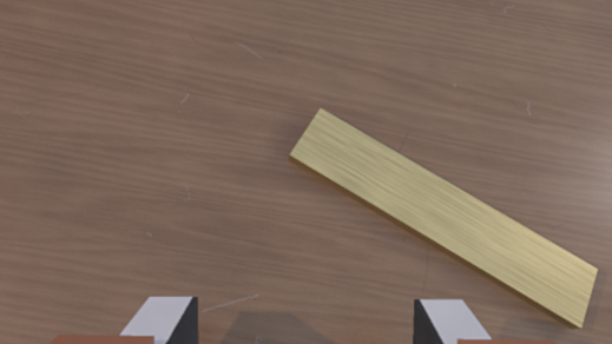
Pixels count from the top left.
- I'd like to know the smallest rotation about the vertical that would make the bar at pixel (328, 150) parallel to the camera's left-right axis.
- 30°
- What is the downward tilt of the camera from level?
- 68°
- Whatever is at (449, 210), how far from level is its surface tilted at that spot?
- 0°
